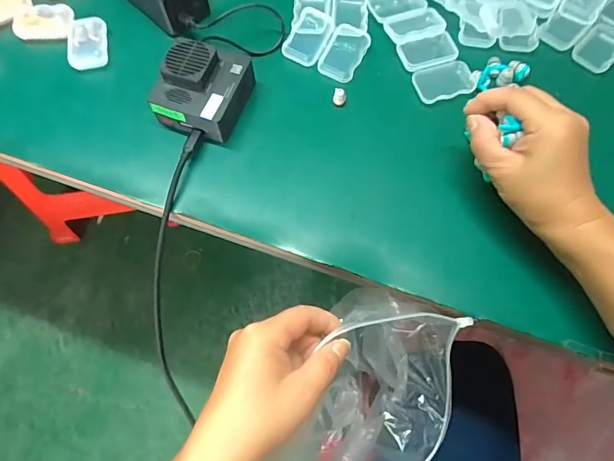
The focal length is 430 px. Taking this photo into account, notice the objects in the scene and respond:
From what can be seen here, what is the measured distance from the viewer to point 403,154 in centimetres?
39.5

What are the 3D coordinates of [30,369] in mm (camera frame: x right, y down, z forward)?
(-659, 330, 1035)

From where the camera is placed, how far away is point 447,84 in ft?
1.36

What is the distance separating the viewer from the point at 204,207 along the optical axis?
1.236ft

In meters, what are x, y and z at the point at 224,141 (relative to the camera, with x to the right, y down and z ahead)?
(-0.076, -0.082, 0.401)

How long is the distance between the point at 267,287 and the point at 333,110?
766 millimetres

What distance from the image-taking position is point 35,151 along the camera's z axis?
0.41 metres

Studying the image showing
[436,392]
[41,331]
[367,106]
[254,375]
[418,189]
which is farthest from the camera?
[41,331]

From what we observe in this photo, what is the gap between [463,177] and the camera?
376 millimetres

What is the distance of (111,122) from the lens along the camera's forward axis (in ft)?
1.36

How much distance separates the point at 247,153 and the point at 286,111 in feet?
0.20

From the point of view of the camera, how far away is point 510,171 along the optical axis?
0.31 m

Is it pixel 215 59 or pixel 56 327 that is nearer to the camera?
pixel 215 59

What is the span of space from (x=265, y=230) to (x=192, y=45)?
0.18 metres

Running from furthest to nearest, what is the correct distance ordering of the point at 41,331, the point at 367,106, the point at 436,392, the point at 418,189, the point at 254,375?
the point at 41,331
the point at 367,106
the point at 418,189
the point at 436,392
the point at 254,375

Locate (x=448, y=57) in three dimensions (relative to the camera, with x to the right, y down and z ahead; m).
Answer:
(0.140, -0.171, 0.429)

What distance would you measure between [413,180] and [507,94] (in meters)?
0.10

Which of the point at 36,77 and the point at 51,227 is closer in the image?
the point at 36,77

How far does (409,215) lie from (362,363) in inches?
7.93

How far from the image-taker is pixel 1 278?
3.638ft

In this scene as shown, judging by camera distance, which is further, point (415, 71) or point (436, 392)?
point (415, 71)

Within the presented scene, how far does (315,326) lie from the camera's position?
304 mm

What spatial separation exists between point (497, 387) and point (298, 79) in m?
0.47
